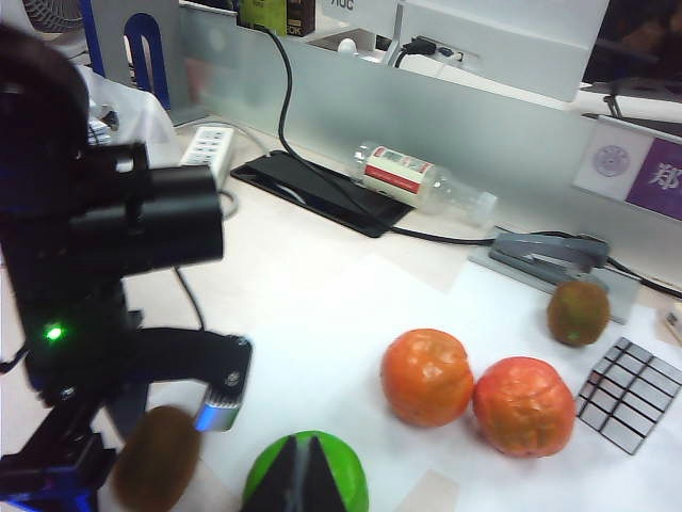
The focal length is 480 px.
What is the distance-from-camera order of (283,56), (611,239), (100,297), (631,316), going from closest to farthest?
(100,297), (631,316), (611,239), (283,56)

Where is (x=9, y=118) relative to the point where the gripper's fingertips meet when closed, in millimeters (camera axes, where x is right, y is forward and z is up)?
(-130, 103, 93)

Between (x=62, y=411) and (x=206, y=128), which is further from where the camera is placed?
(x=206, y=128)

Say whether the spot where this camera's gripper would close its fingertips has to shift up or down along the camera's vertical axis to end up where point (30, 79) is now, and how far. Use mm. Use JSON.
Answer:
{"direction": "up", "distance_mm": 108}

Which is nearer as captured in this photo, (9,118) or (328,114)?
(9,118)

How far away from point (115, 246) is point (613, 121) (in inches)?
20.13

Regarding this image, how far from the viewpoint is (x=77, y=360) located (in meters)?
0.256

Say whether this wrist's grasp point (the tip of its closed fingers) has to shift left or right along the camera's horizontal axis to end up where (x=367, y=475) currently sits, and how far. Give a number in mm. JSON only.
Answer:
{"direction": "right", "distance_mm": 24}

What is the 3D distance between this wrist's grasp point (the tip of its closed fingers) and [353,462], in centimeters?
23.5

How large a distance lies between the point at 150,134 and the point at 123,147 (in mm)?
461

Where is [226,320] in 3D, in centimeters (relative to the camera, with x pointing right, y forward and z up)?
(-12.2, 48.9, -6.7)

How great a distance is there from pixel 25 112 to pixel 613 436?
459 millimetres

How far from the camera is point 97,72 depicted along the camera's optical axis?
779 mm

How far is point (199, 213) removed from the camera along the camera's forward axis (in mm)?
261

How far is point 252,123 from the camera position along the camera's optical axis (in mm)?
861

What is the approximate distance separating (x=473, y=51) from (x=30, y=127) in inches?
25.87

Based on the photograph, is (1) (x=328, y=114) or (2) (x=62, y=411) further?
(1) (x=328, y=114)

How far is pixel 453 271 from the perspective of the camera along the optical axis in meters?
0.577

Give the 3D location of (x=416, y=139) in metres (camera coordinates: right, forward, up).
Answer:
(0.098, 0.688, 0.163)

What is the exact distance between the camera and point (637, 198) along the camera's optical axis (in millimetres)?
551

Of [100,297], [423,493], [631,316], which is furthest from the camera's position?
[631,316]

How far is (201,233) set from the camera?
10.40 inches

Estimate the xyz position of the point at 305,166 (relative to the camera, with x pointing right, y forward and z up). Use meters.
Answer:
(-0.064, 0.738, 0.133)

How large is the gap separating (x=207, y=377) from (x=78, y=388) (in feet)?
0.217

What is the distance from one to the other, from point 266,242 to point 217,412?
334mm

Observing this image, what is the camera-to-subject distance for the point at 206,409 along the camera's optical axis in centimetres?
28.1

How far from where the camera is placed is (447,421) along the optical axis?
0.384 m
